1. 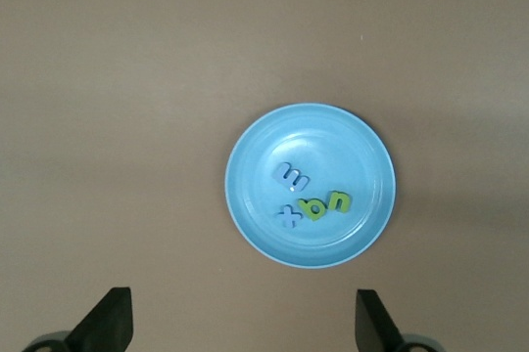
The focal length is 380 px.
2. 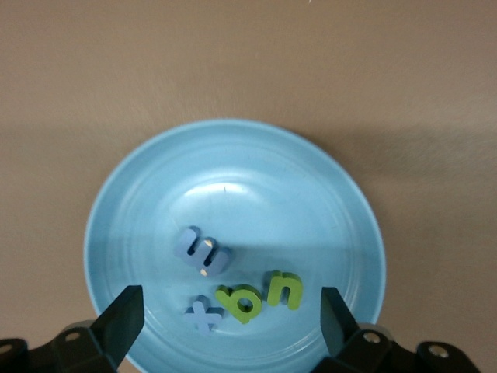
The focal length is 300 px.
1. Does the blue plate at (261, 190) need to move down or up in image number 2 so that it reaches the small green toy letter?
down
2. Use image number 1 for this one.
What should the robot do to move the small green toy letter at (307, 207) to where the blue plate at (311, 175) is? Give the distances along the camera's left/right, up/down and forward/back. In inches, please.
0.2 in right, then 1.5 in up, then 0.0 in back
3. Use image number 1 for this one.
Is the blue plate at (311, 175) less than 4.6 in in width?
no
